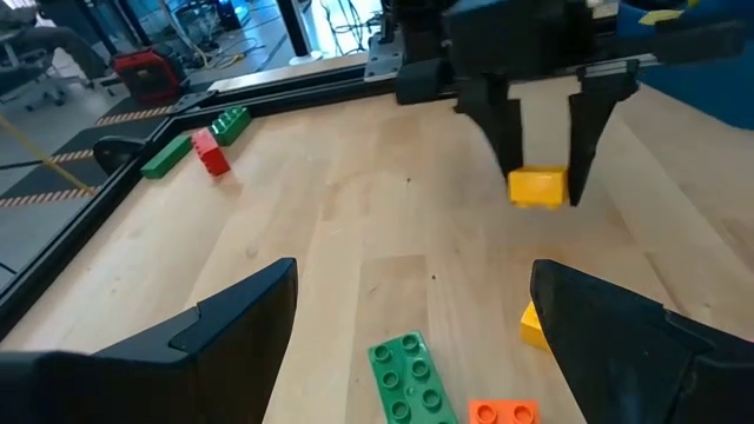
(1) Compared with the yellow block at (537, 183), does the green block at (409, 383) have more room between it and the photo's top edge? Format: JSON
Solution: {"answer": "yes"}
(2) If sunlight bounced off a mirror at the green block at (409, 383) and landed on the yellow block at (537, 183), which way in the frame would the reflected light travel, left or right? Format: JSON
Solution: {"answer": "right"}
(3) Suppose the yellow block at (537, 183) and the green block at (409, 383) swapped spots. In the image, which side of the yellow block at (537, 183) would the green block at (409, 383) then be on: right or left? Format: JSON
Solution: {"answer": "right"}
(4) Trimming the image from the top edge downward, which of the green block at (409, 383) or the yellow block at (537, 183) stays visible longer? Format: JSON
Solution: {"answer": "the green block"}
